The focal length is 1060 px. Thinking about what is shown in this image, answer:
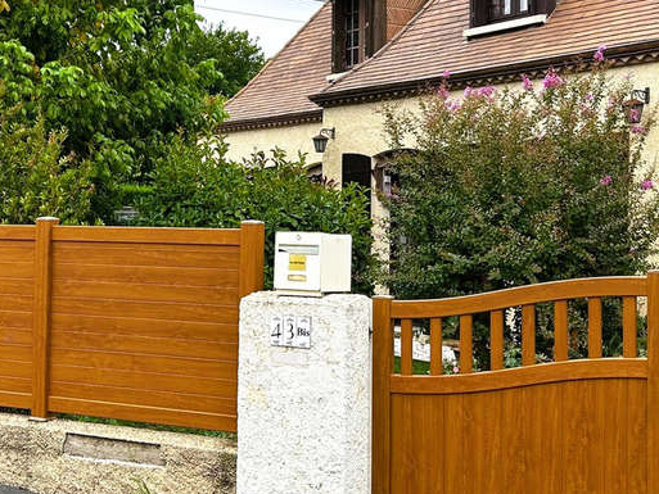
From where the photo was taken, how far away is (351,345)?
5748 millimetres

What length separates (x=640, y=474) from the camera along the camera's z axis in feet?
17.1

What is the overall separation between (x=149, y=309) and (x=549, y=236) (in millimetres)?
3121

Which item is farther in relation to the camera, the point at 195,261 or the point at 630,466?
the point at 195,261

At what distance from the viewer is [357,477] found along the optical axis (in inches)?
231

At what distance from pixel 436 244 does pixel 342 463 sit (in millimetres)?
3132

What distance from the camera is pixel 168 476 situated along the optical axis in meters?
6.56

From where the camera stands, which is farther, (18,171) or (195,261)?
(18,171)

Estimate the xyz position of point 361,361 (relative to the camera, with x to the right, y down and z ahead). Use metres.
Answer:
(0.18, 0.63, 5.85)

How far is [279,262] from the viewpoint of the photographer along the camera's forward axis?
596 centimetres

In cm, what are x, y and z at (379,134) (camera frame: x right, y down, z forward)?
(78, -176, 1632)

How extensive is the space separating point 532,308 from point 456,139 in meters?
3.22

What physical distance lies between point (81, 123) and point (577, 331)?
6582 millimetres

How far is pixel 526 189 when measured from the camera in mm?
8219

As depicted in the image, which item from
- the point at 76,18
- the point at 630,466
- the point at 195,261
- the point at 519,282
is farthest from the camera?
the point at 76,18

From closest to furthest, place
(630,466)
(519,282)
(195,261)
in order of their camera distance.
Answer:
(630,466) < (195,261) < (519,282)

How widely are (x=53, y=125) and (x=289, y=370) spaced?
7002 mm

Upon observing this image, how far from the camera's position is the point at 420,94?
50.1 feet

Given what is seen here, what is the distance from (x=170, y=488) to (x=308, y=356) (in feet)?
4.78

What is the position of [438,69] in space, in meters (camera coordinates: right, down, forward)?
(1.58, -2.56, 15.16)

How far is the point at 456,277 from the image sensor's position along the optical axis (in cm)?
850

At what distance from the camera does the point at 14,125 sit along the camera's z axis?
9.71 metres
